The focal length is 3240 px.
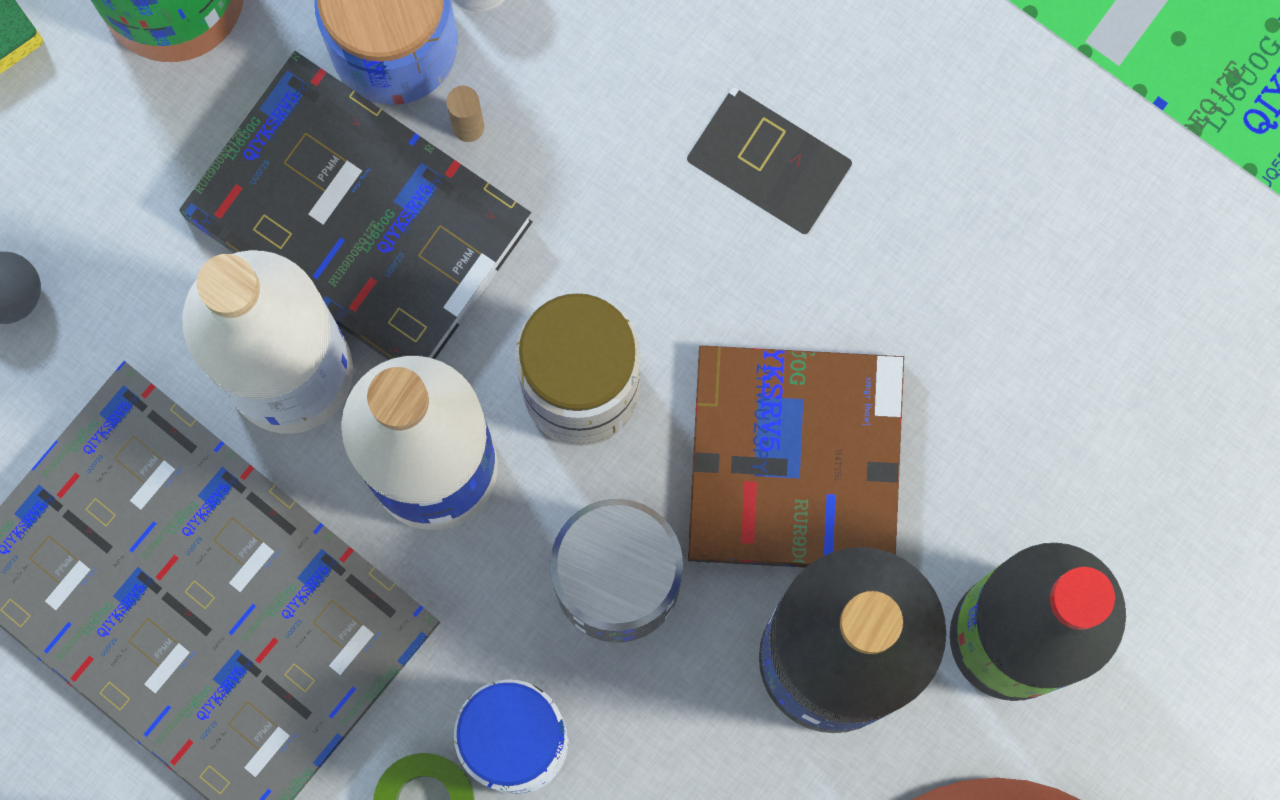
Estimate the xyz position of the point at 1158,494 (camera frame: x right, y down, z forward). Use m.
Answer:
(0.307, 0.056, 1.919)

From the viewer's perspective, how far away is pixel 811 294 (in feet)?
6.35

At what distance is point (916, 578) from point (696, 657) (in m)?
0.27

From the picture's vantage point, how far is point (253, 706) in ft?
6.18

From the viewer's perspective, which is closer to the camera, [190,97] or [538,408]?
[538,408]

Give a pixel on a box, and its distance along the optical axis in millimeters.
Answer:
(794, 455), 1901 millimeters

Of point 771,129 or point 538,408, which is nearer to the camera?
point 538,408

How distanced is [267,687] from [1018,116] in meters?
0.56

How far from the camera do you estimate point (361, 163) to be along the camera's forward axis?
191.5 cm

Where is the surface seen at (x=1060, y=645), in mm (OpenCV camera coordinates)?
(218, 127, 1678)

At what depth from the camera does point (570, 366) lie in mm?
1774

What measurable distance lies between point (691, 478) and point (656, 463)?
2.3 centimetres

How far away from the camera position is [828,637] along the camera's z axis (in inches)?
64.18

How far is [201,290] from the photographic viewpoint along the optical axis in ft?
5.34

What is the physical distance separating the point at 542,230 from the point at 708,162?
4.24 inches

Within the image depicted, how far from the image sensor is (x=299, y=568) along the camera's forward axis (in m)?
1.89

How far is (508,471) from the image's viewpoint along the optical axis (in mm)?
1920
